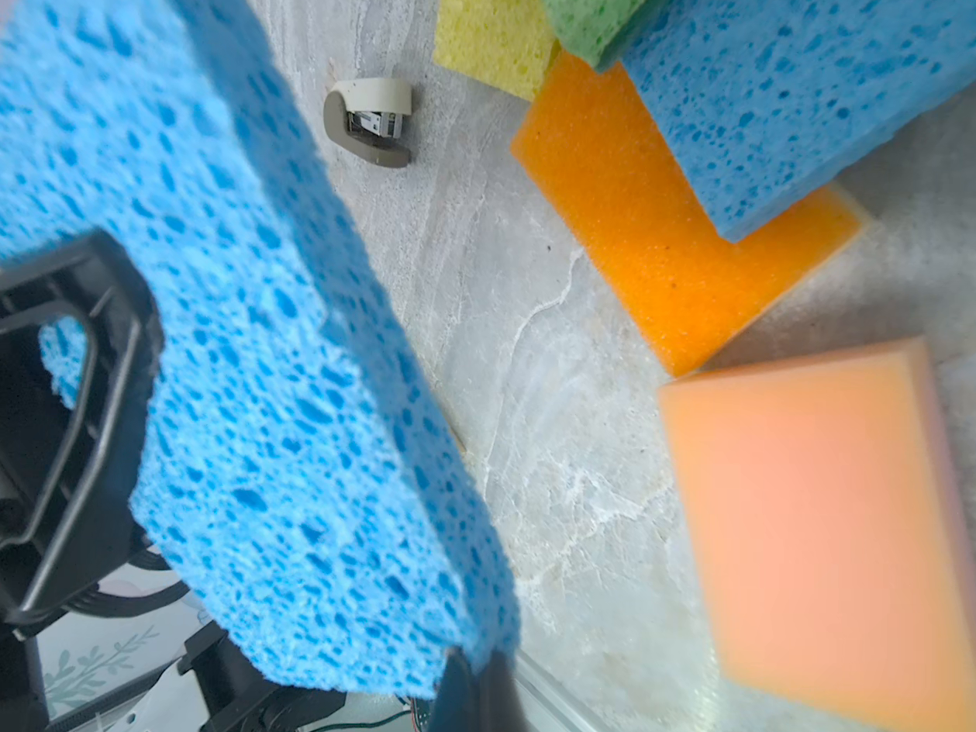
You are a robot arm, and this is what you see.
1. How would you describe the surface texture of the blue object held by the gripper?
Porous, with many small holes
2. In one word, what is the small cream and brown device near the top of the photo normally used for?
Stapling
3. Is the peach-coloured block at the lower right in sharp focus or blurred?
Soft and blurred
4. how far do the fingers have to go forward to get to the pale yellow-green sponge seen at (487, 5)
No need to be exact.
203 millimeters
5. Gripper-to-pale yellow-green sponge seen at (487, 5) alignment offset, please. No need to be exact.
8 millimeters to the right / 122 millimeters up
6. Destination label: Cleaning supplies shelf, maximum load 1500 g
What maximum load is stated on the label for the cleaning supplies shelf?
The stated maximum load is 1500 g.
